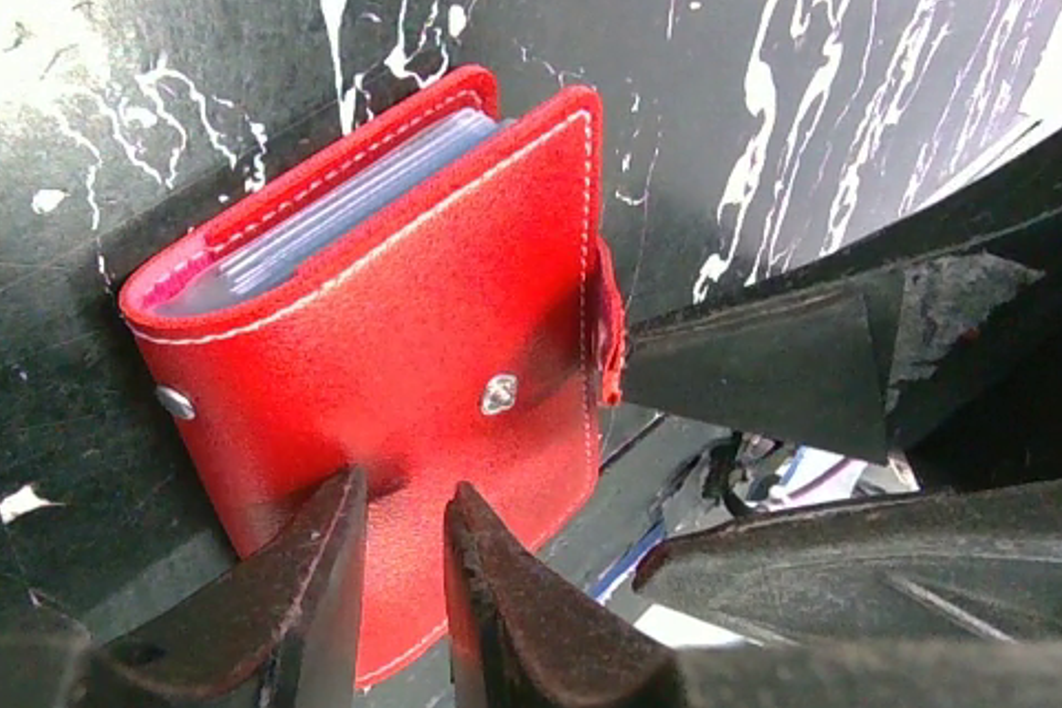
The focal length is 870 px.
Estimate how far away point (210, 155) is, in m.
0.12
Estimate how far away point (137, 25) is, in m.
0.10
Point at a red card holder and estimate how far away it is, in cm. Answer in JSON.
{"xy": [438, 351], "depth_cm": 13.7}
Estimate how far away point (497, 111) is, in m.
0.15
